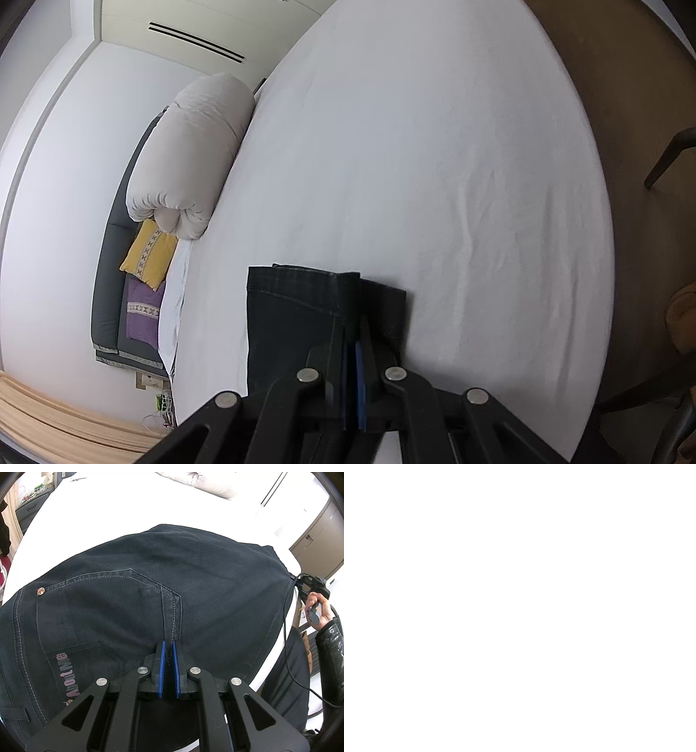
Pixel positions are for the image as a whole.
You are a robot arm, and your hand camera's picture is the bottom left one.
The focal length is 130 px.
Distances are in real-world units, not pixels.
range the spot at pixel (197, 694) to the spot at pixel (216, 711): 0.024 metres
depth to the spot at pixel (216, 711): 0.046 metres
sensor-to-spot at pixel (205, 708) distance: 0.049 metres
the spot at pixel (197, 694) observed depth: 0.070 metres
